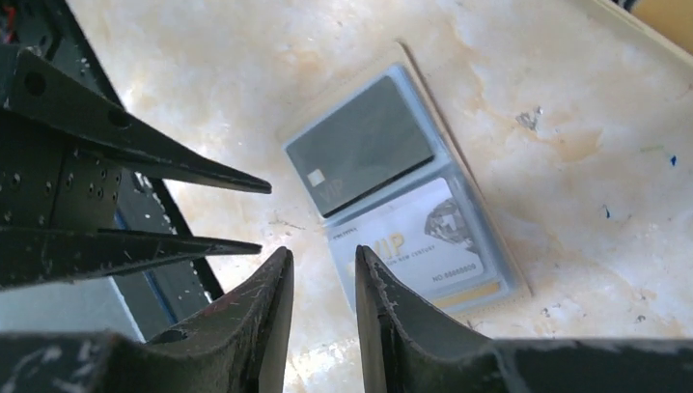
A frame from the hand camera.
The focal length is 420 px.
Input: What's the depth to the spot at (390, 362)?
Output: Estimated at 7 centimeters.
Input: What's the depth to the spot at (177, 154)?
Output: Estimated at 18 centimeters.
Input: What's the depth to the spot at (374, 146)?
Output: Estimated at 24 centimeters.
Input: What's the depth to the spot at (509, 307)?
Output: Estimated at 23 centimeters.
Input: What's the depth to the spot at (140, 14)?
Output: Estimated at 33 centimeters.
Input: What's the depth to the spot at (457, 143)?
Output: Estimated at 23 centimeters.
